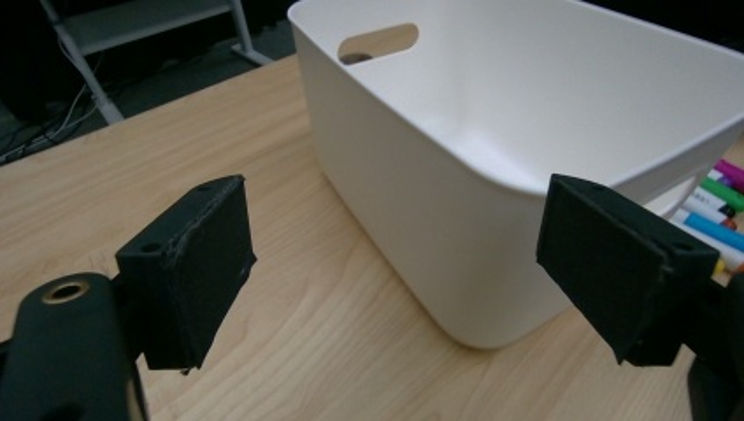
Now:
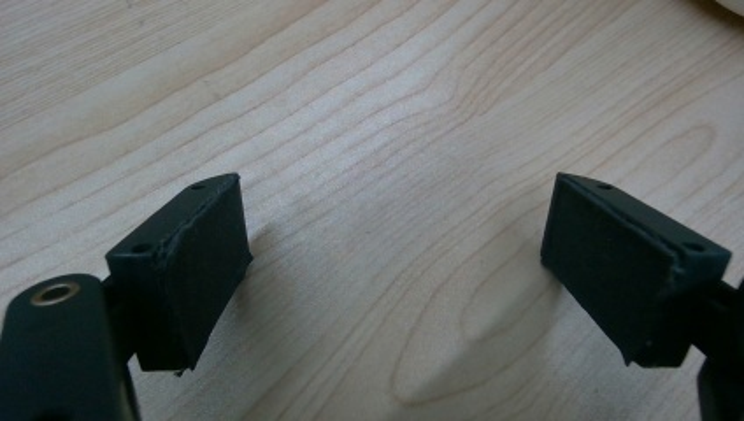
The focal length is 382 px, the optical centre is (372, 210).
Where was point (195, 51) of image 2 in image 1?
[162, 385]
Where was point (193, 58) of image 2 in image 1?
[161, 390]
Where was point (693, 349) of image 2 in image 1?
on the gripper
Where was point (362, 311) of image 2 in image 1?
out of view
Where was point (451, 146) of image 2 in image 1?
out of view
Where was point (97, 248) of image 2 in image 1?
out of view
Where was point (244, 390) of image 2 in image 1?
out of view
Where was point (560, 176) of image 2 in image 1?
on the gripper
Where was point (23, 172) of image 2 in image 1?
out of view
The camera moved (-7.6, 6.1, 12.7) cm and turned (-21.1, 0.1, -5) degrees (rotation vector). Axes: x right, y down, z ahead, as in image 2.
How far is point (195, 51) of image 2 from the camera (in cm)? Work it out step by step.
In image 1: (162, 385)
Lens distortion: small
Corrected for the turn = (162, 385) rotated by (21.1, -0.1, 5) degrees = (171, 217)
Shift in y = 217 - 51 = 166 px
Pixels from centre = 217 - 210 = 7 px
Depth = (focal length * move down - pixels from centre * move ahead) / shift = (382 * 6.1 - 7 * 12.7) / 166 = (2330.2 - 88.9) / 166 = 2241.3 / 166 = 13.5 cm
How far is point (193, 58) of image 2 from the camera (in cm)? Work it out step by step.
In image 1: (161, 390)
Lens distortion: small
Corrected for the turn = (161, 390) rotated by (21.1, -0.1, 5) degrees = (170, 221)
Shift in y = 221 - 58 = 163 px
Pixels from centre = 221 - 210 = 11 px
Depth = (focal length * move down - pixels from centre * move ahead) / shift = (382 * 6.1 - 11 * 12.7) / 163 = (2330.2 - 139.7) / 163 = 2190.5 / 163 = 13.4 cm
